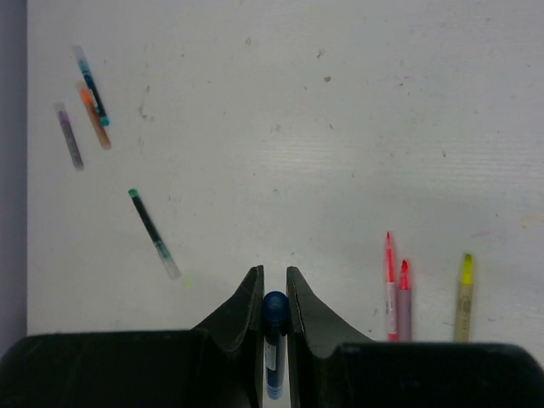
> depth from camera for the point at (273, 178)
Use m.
Somewhere near 0.364 m.
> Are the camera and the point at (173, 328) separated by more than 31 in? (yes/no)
no
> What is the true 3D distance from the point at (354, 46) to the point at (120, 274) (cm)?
It's about 43.6 cm.
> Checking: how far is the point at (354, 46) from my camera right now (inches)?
I'd say 12.4 in.
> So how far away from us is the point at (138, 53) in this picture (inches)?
Looks like 17.8 in.
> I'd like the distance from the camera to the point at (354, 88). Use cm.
About 31.8 cm from the camera.
